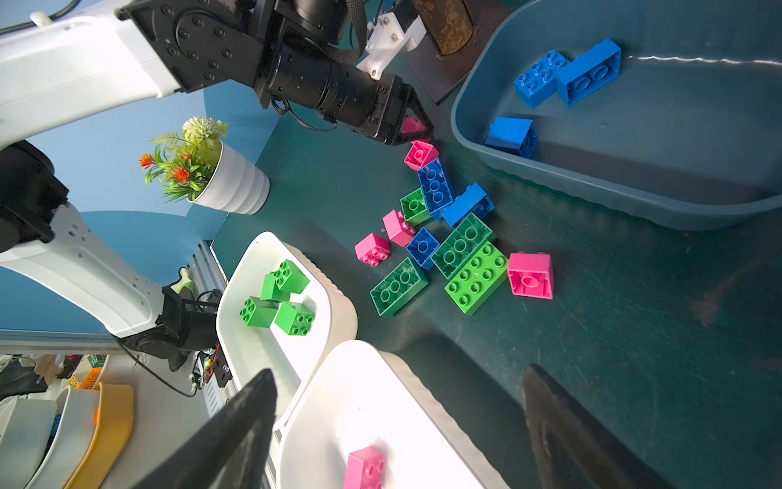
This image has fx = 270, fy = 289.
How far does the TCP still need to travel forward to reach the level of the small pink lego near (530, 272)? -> 12.3 centimeters.
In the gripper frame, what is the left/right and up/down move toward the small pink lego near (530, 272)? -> Right by 11.6 centimeters; down by 4.7 centimeters.
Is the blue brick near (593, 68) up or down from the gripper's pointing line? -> Up.
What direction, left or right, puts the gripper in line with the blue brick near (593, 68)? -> Right.
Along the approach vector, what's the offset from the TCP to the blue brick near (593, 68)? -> 23.1 centimeters.
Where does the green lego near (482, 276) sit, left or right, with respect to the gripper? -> Right.
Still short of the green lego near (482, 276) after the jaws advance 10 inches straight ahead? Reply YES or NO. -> NO.
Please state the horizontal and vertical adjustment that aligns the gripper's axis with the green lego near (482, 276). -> Right by 8.7 centimeters; down by 6.9 centimeters.
